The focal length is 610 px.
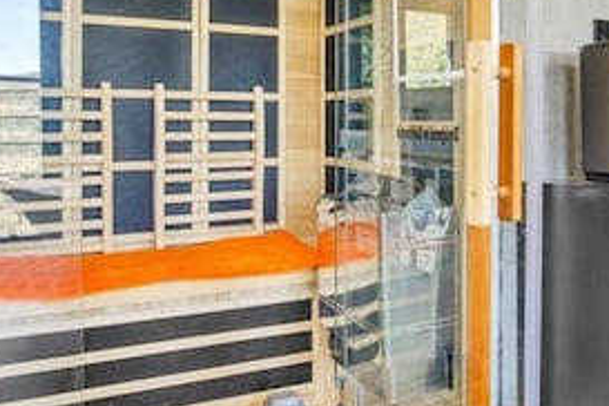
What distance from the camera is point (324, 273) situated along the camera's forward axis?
9.25 feet

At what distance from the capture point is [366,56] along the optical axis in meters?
2.26

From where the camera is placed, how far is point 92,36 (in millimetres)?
3155

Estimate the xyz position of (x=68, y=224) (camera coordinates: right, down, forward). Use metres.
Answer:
(-0.98, 0.07, 2.61)

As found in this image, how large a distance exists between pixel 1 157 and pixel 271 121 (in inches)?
65.7

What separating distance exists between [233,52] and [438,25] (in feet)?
5.85

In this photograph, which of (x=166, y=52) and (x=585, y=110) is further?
(x=166, y=52)

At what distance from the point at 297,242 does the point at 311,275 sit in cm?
61

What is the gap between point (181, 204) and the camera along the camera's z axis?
11.6 ft

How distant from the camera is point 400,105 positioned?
212cm

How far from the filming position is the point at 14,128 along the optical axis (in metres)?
2.34

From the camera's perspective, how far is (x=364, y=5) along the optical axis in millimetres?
2263

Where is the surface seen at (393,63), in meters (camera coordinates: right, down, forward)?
(0.32, -0.51, 2.15)

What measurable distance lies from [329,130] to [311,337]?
1.19 meters

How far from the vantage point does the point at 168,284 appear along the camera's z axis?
8.70 ft

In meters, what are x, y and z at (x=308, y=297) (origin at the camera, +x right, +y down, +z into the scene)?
(0.02, 0.42, 2.92)

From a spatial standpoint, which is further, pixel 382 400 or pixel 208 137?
pixel 208 137

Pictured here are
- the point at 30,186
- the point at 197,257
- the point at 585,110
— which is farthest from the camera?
the point at 197,257

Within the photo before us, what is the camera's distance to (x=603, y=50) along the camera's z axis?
5.96 feet

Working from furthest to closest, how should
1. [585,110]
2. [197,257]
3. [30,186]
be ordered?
[197,257] > [30,186] > [585,110]

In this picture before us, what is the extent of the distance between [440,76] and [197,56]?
1869 mm

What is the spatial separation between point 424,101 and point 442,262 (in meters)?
0.54

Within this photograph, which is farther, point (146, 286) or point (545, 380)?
point (146, 286)
